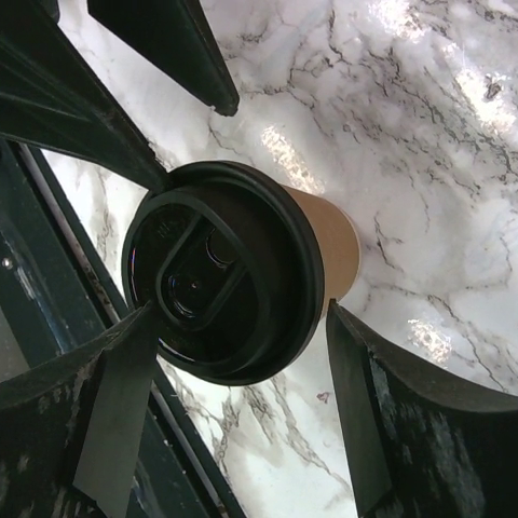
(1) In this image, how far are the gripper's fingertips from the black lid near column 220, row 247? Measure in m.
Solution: 0.027
